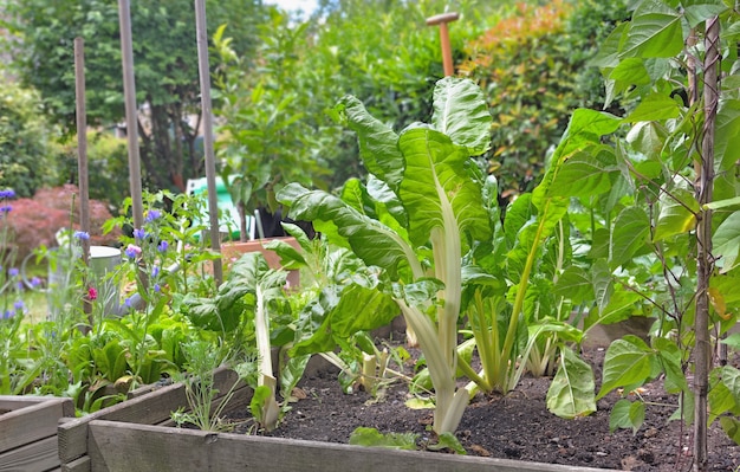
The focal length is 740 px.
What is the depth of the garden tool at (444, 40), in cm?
358.1
